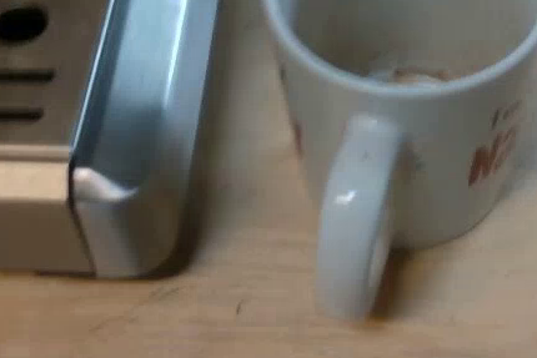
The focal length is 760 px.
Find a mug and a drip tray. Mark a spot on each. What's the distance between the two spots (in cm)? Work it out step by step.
Mug: at (448, 169), depth ≈ 23.5 cm
Drip tray: at (149, 107), depth ≈ 25.3 cm
Offset in the image plane ≈ 9.9 cm
Depth offset = 25.3 - 23.5 = 1.8 cm
Total distance = √(offset in the image plane² + depth offset²) = √(9.9² + 1.8²) = 10.1 cm
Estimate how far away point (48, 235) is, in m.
0.25
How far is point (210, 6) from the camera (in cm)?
30.0
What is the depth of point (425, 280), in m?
0.28
